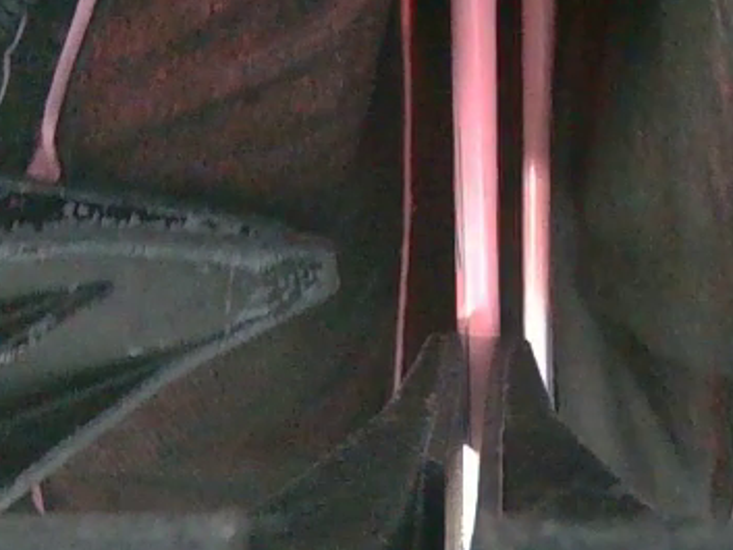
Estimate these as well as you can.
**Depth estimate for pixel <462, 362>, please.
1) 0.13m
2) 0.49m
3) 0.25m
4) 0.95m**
1)

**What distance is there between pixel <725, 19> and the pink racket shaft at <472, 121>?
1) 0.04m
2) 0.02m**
1)

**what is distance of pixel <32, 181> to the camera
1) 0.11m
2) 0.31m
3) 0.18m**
1)

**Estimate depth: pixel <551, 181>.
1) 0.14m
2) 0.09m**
1)

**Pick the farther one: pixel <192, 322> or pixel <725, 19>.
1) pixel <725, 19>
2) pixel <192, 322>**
2)

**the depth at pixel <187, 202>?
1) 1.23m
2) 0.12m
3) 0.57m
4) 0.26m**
2)

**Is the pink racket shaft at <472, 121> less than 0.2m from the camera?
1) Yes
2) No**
1)

